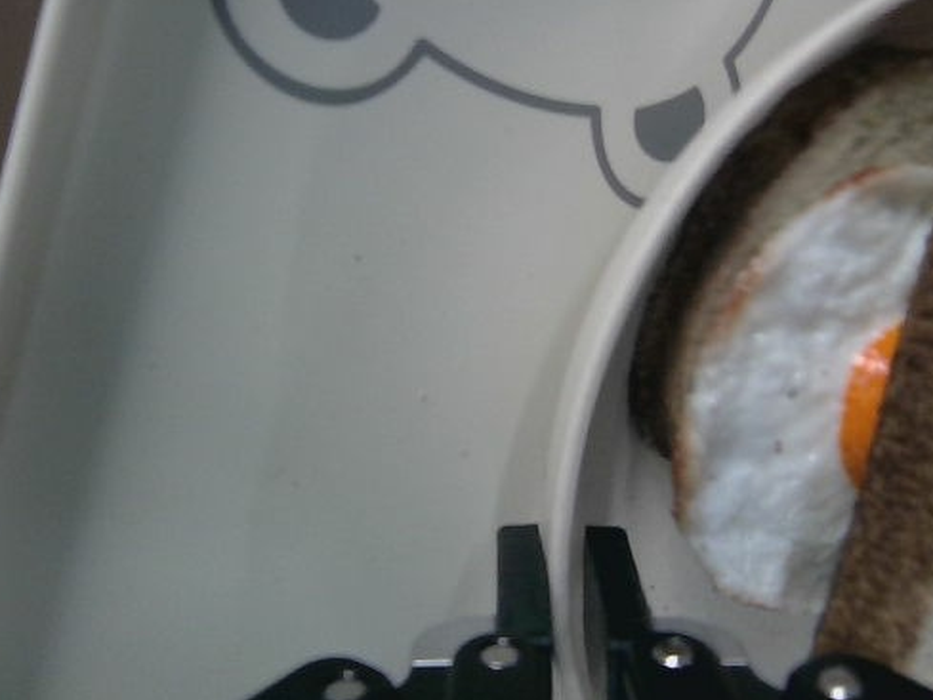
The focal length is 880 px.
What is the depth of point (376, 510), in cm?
16.0
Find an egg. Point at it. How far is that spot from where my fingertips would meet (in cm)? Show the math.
Where the fingertips would meet: at (562, 585), depth ≈ 16.0 cm
Egg: at (787, 384), depth ≈ 16.3 cm
Forward = object depth - fingertip depth = 16.3 - 16.0 = 0.3 cm
Right of the fingertips ≈ 4.2 cm
Down from the fingertips ≈ -3.6 cm
Straight-line distance = √(forward² + right² + down²) = √(0.3² + 4.2² + (-3.6)²) = 5.5 cm
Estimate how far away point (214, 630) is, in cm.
15.1
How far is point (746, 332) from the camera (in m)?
0.161
